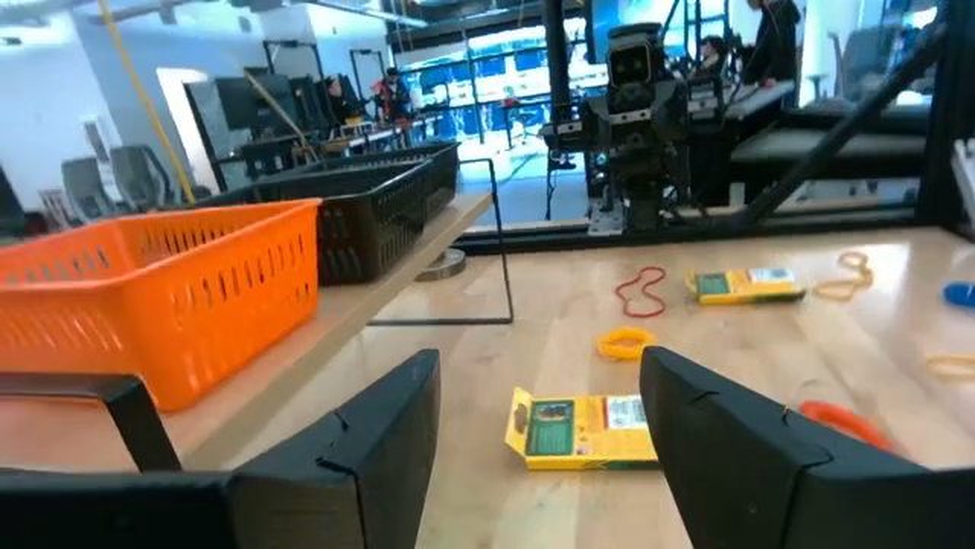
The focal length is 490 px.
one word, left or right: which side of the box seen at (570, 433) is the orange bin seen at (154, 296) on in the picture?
left
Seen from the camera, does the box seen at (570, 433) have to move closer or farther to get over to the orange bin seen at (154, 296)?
closer
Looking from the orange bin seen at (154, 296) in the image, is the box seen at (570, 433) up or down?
down
